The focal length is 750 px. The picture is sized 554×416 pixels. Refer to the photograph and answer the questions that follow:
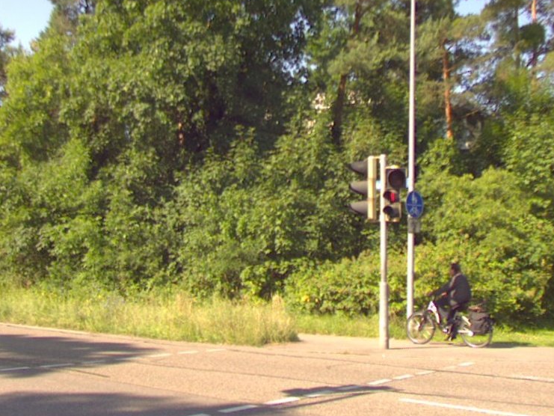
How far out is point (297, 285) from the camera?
67.6ft

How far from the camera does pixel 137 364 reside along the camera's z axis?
10.9 meters

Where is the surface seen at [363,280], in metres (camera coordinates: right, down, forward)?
(2.10, 1.74, 18.60)

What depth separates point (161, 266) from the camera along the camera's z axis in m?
24.7

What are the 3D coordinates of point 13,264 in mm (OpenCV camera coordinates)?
(-10573, 2190, 28968)

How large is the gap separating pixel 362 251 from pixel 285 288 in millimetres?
2601

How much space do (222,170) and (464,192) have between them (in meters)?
7.31

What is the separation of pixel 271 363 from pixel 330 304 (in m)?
7.14

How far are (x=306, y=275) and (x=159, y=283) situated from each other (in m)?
5.22

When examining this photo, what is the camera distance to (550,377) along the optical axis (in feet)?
34.7

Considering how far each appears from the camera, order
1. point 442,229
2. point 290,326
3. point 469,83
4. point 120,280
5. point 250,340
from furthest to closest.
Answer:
1. point 469,83
2. point 120,280
3. point 442,229
4. point 290,326
5. point 250,340

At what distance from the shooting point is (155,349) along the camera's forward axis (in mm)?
13309

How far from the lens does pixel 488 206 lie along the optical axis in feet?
68.9

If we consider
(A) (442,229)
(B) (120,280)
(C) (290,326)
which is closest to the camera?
(C) (290,326)

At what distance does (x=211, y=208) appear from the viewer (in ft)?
71.2

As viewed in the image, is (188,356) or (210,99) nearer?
(188,356)

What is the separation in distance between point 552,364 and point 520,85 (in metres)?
19.9

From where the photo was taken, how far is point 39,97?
35170mm

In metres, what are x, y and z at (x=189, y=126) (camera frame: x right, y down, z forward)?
(-3.49, -3.10, 29.29)

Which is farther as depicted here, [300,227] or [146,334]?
[300,227]

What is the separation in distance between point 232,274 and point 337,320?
490 cm

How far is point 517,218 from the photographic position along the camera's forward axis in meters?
21.5

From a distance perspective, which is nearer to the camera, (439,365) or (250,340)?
(439,365)
